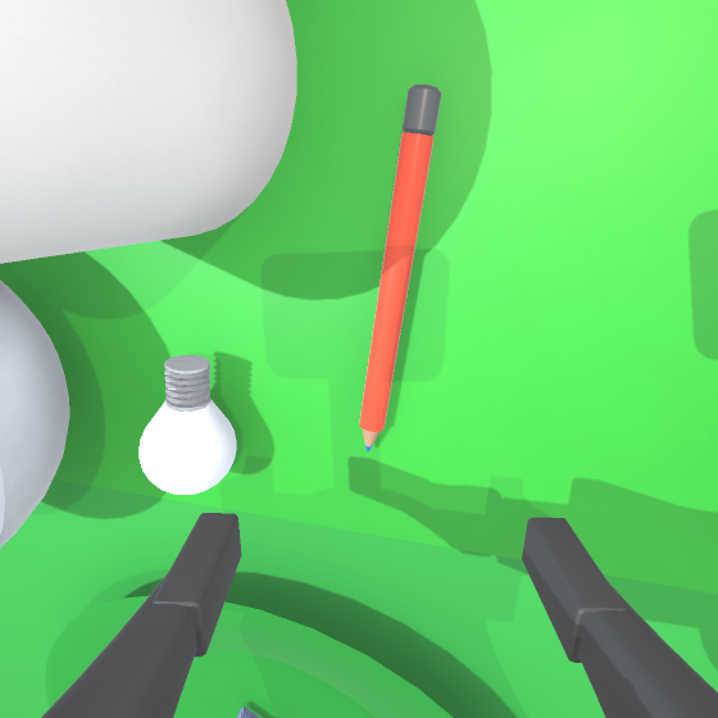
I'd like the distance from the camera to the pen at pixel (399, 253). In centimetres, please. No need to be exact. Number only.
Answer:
12
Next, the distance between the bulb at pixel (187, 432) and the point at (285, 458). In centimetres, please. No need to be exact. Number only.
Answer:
4
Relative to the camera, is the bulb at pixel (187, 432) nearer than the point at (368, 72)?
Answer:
no
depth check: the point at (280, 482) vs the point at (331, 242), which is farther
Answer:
point at (280, 482)
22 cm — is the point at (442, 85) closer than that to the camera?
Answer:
yes
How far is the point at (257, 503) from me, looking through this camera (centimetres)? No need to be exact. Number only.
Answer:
17
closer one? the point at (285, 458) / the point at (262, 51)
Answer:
point at (262, 51)
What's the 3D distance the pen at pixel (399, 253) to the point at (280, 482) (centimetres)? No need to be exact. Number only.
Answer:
10
